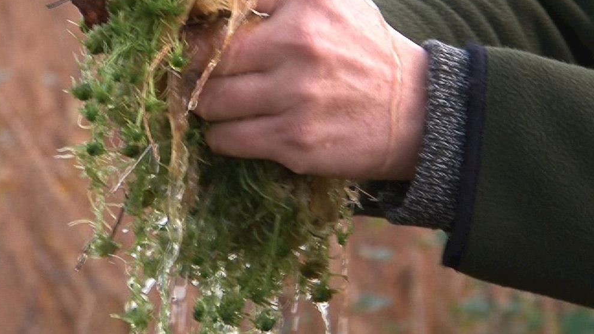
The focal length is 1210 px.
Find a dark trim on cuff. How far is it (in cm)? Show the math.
Location: (468, 156)
Opposite edges: (456, 267), (480, 46)
Apparent span = sqrt((480 - 456)^2 + (267 - 46)^2) = 222 px
Real span: about 10.1 cm
Distance = focal length * real span / apparent span = 1210 * 10.1 / 222 = 55.0 cm
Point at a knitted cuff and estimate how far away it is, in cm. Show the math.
Location: (438, 143)
Opposite edges: (425, 226), (454, 47)
Apparent span = sqrt((454 - 425)^2 + (226 - 47)^2) = 181 px
Real span: about 8.3 cm
Distance = focal length * real span / apparent span = 1210 * 8.3 / 181 = 55.5 cm
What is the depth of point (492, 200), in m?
0.549
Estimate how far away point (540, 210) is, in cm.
55.5
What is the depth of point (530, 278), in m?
0.563
